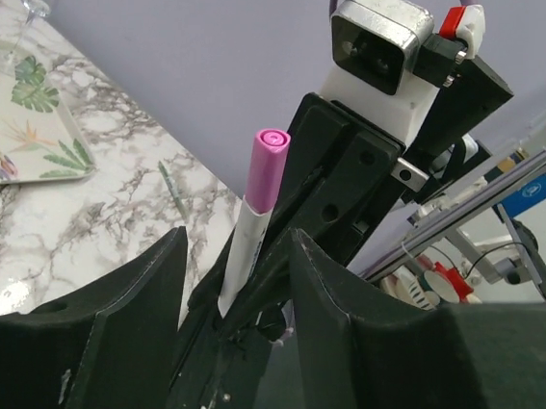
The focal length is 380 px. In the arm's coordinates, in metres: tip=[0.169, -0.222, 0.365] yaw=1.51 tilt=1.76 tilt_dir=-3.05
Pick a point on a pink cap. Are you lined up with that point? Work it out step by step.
Pink cap: at (272, 142)
Spot straight below the gripper: (237, 235)
Error right in the picture ≈ -0.017 m, ignoring height (the point only appears right of the landing spot because of the viewpoint)
Error up in the picture ≈ 0.001 m
Picture right, in the arm's axes = (cos(yaw), sin(yaw)) = (cos(1.51), sin(1.51)) = (0.061, 0.998)
Picture up, in the arm's axes = (-sin(yaw), cos(yaw)) = (-0.998, 0.061)
Move = error right * picture right + error up * picture up = -0.017 * (0.061, 0.998) + 0.001 * (-0.998, 0.061) = (-0.002, -0.017) m
Target = tip + move = (0.169, -0.222) + (-0.002, -0.017) = (0.167, -0.239) m
Length of the move = sqrt((-0.002)^2 + (-0.017)^2) = 0.017 m
Lined up (within 0.02 m)? 0.017 < 0.02, so yes
